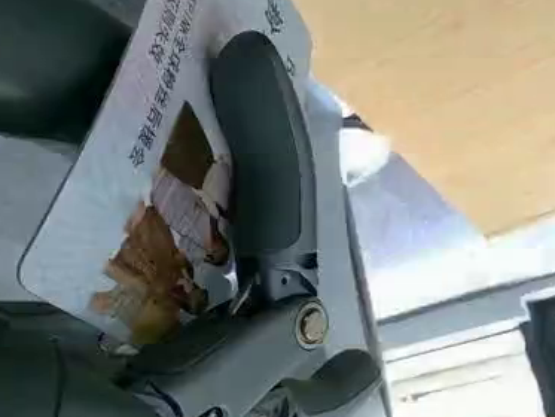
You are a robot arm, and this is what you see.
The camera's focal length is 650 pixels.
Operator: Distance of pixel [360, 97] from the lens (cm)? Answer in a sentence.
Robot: It's 37 cm away.
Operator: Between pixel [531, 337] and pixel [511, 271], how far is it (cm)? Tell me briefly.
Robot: 46 cm or so.
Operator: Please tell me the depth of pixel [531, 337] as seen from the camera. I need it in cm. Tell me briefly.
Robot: Roughly 327 cm from the viewpoint.
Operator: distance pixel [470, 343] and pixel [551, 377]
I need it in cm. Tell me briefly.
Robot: Approximately 46 cm.
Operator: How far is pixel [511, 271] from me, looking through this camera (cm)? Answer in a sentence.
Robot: I'd say 304 cm.
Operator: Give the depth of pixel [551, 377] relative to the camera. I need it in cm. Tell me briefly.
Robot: Estimated at 314 cm.
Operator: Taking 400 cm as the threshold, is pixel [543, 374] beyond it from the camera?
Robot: No.
